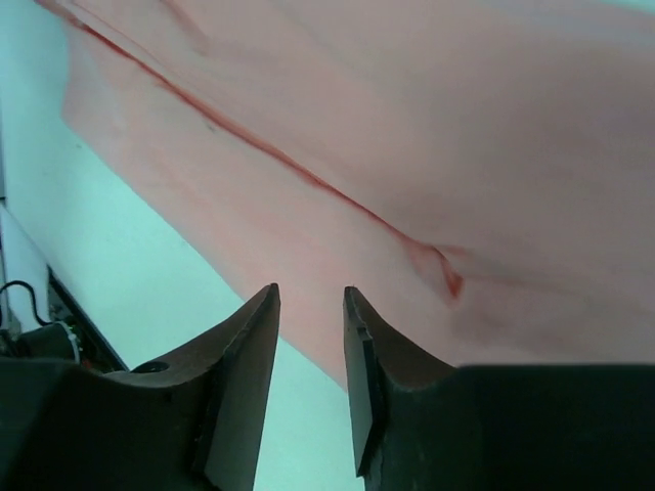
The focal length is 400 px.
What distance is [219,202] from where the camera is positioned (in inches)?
10.82

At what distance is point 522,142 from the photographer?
157 mm

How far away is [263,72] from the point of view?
232 millimetres

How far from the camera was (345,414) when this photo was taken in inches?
9.82

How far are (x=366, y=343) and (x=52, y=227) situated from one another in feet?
1.891

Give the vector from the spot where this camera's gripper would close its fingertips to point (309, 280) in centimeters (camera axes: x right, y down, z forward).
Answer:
(-0.4, 0.1, 8.7)

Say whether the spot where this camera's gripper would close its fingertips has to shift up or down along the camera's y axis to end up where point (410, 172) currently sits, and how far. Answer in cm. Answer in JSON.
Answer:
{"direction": "up", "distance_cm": 5.3}

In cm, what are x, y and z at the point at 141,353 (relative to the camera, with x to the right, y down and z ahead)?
(-19.8, 10.8, 42.3)

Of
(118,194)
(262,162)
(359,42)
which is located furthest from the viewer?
(118,194)

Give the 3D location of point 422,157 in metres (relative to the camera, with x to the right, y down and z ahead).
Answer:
(0.043, -0.043, 0.181)

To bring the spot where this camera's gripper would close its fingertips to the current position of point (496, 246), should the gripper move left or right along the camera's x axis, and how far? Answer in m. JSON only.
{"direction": "right", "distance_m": 0.076}

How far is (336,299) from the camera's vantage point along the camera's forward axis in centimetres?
22.6

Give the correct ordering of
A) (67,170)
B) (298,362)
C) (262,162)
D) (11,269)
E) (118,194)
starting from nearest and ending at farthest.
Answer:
(262,162)
(298,362)
(118,194)
(67,170)
(11,269)

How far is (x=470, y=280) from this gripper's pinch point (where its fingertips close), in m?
0.073

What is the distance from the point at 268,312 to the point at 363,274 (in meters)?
0.095

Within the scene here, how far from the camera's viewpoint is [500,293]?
16.7 cm

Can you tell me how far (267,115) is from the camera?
235 millimetres

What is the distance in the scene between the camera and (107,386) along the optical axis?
37 millimetres

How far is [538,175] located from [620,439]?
0.468 feet

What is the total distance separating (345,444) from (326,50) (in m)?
0.232

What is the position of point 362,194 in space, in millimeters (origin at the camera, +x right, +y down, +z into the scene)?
(18, -29, 202)

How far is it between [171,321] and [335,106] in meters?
0.260

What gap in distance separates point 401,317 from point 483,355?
0.041 meters

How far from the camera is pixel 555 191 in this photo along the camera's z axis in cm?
15.2

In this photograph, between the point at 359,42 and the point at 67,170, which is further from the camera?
the point at 67,170

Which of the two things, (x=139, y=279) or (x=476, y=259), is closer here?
(x=476, y=259)

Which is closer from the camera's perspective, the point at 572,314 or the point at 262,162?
the point at 572,314
